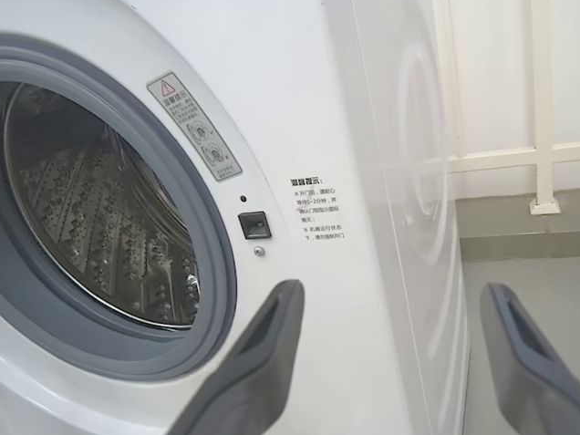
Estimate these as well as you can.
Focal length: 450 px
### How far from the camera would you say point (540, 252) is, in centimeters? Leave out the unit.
98.3

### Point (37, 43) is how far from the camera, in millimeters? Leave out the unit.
352

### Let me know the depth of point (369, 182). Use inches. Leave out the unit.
11.5

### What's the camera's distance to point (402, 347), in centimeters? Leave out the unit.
33.9

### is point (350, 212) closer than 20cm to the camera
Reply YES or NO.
NO

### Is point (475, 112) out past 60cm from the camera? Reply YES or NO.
YES

